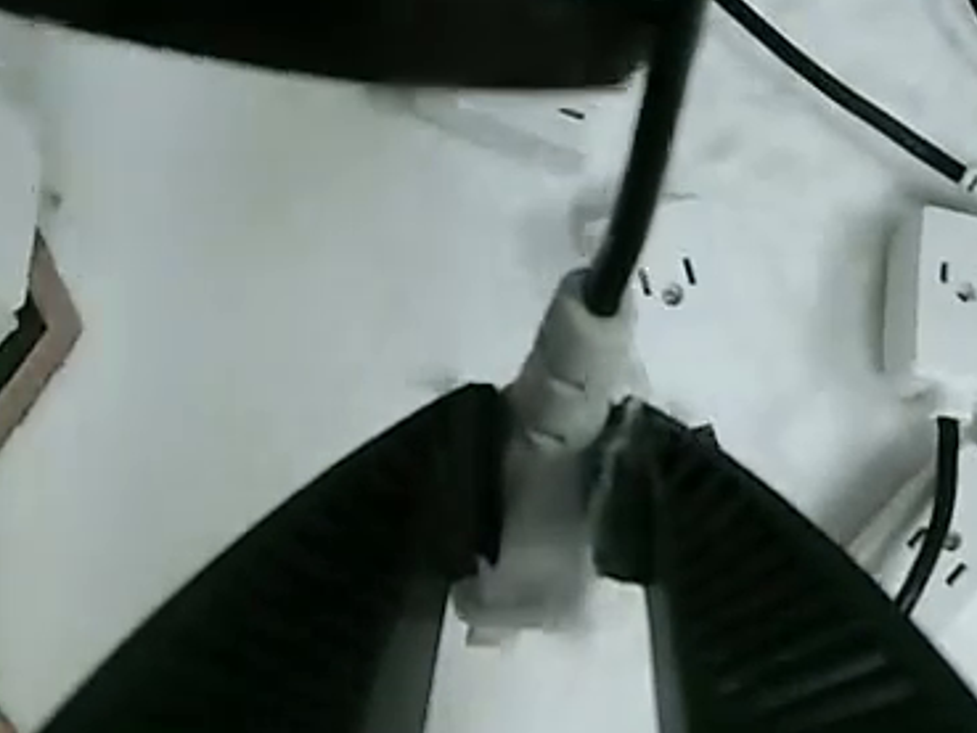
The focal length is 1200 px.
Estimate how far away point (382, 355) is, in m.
0.30
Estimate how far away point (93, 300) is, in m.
0.29
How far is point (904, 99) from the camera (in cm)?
34.9
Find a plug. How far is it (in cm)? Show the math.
Location: (951, 279)
Edges: (951, 210), (951, 416)
Span in the image = 416 - 210 = 206 px
Actual span: about 5.5 cm
Depth = focal length * actual span / span in the image = 1200 * 5.5 / 206 = 32.0 cm
